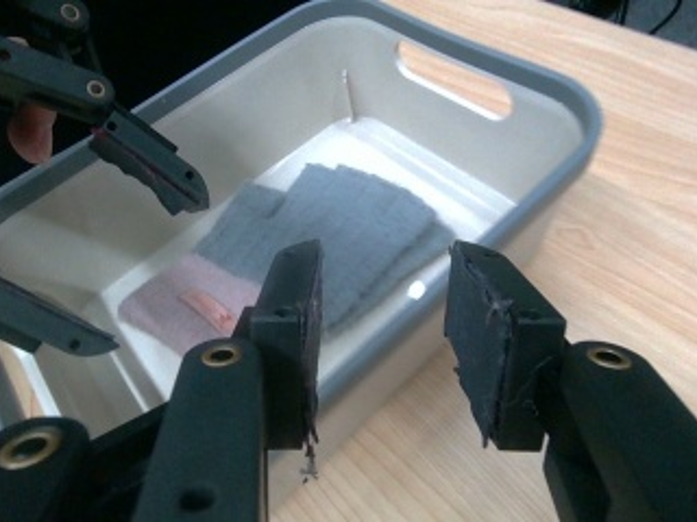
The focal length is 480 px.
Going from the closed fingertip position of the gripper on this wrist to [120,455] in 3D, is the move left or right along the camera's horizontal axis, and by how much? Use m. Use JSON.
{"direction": "left", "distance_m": 0.036}

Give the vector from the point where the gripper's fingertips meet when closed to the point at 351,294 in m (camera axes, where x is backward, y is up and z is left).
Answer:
(-0.143, -0.012, 0.005)

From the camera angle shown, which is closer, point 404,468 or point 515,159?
point 404,468

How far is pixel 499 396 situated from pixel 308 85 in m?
0.283

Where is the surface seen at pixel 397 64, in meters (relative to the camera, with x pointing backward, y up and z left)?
(-0.289, 0.120, -0.030)

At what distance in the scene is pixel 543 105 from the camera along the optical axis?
22.7cm

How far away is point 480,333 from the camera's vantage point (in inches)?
3.30

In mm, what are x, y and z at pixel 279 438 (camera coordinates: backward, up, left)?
(-74, -28, 11)

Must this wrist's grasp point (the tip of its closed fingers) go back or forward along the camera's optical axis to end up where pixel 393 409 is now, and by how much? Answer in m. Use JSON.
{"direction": "forward", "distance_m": 0.119}

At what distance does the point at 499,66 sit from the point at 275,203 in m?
0.152

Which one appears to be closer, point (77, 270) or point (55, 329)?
point (55, 329)

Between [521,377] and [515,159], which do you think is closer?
[521,377]

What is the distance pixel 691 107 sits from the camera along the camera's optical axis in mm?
313

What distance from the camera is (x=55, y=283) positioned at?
0.881 ft

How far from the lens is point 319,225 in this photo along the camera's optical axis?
28.3 cm

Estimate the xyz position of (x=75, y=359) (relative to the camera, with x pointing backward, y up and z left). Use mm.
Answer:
(-250, -53, 147)

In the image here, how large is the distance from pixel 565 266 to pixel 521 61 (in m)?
0.111

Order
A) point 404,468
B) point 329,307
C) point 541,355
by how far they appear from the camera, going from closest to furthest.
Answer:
point 541,355 → point 404,468 → point 329,307

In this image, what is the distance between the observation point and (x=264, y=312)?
0.237 ft

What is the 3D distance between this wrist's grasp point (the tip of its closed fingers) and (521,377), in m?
0.045

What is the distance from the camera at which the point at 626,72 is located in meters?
0.341

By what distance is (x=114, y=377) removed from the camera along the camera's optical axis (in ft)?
0.840

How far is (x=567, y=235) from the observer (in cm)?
27.2

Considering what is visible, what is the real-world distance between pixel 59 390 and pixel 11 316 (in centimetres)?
10.0

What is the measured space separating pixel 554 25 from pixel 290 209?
27.2 cm

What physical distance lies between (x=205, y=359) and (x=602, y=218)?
270mm

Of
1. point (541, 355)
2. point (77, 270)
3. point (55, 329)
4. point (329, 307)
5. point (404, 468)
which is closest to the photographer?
point (541, 355)
